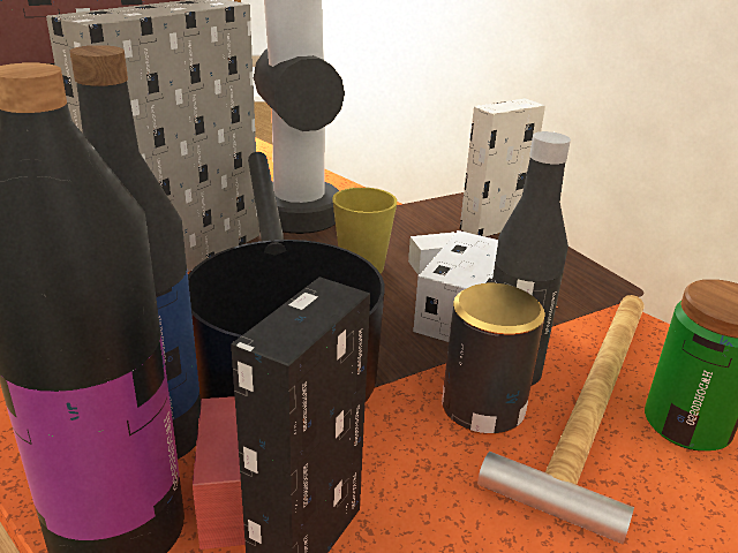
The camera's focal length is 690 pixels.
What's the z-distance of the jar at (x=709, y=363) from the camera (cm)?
roughly 52.1 cm
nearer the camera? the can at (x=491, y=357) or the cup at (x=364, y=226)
the can
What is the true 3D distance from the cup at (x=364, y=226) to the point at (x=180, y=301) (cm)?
roughly 30.5 cm
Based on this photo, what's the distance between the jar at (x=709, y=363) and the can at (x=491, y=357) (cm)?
roughly 16.9 cm
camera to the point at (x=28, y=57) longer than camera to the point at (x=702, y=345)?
yes
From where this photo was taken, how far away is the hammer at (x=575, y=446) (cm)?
roughly 53.1 cm
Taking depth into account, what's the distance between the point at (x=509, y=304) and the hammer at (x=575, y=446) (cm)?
roughly 12.2 cm
